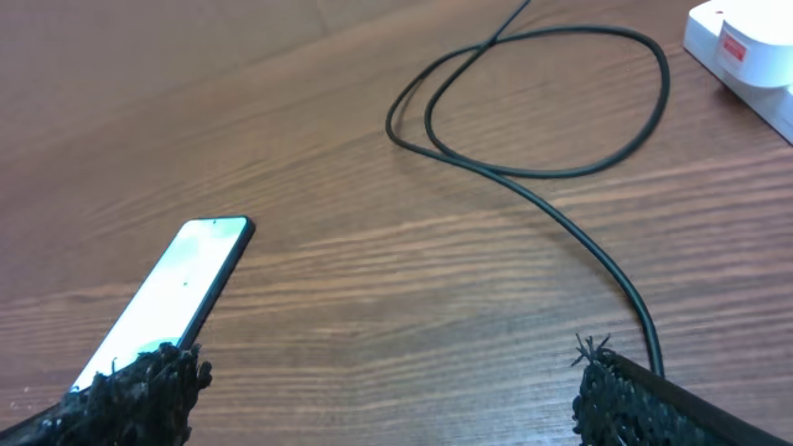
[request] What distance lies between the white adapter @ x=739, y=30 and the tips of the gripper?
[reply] around 0.245 m
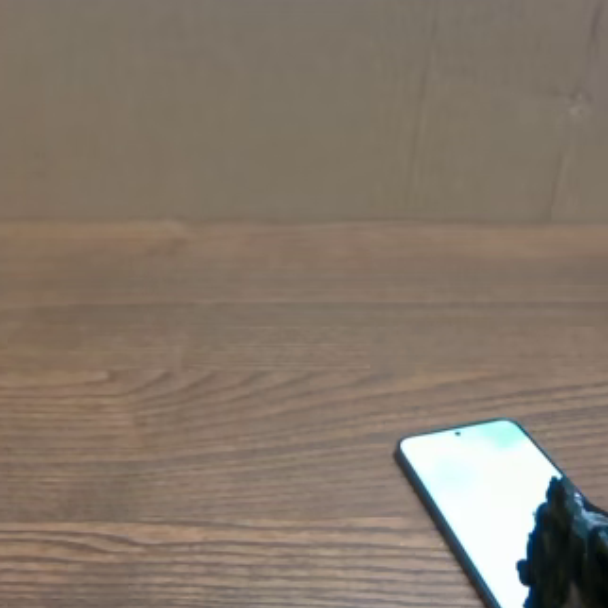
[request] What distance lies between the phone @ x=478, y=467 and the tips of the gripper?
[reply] around 0.259 m
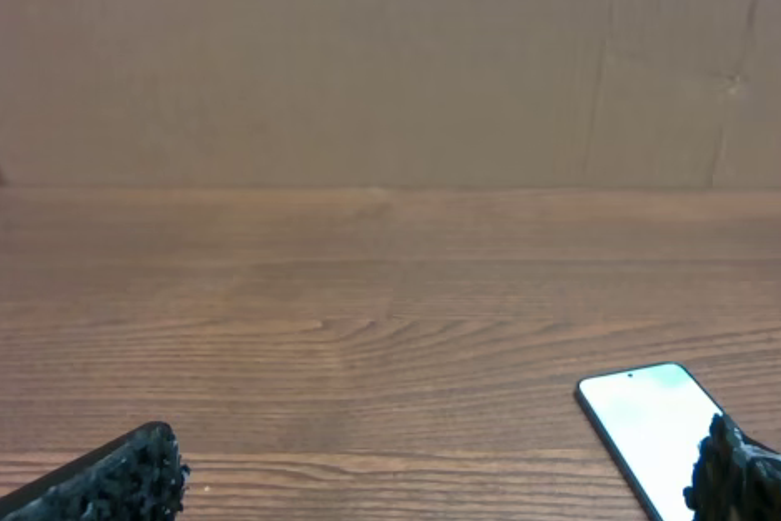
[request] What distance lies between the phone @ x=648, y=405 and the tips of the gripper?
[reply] around 0.258 m
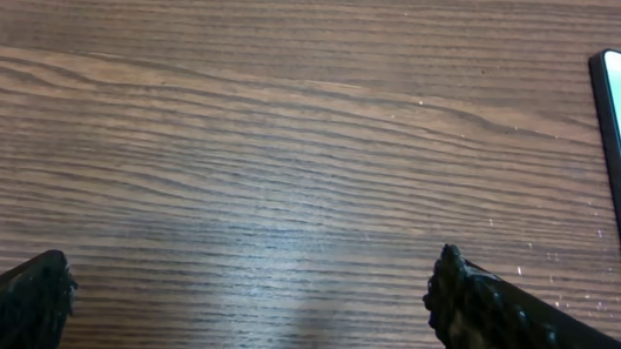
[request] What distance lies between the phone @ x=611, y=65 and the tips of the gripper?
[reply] around 0.255 m
